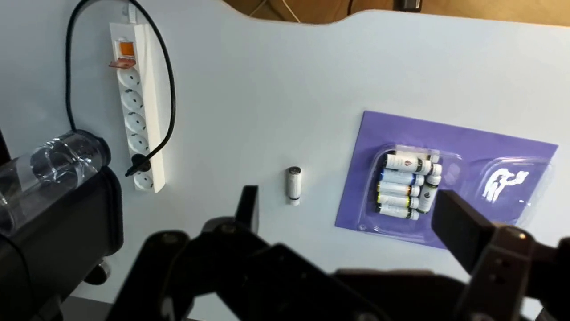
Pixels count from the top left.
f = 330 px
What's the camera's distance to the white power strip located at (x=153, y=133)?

Around 62.6 centimeters.

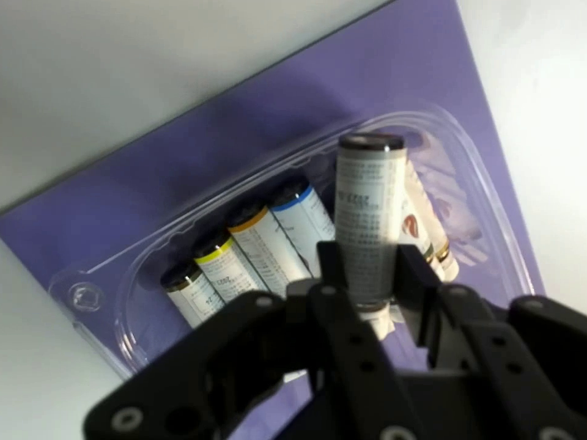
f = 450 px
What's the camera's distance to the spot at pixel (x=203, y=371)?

Around 9.3 centimeters.

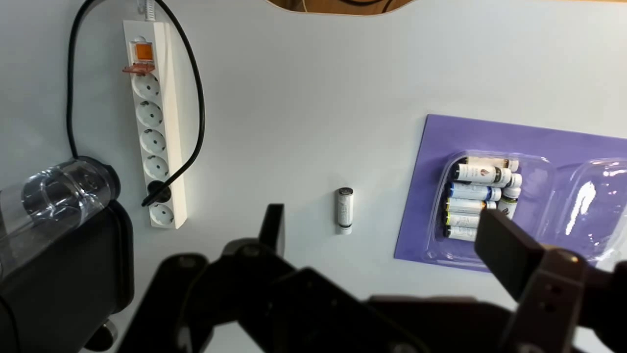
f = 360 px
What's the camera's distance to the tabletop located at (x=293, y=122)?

Around 55.2 centimeters.

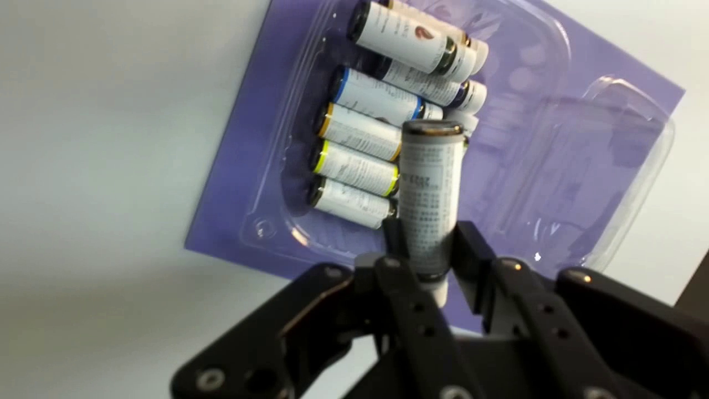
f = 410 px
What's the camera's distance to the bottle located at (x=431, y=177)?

Around 14.8 centimeters.

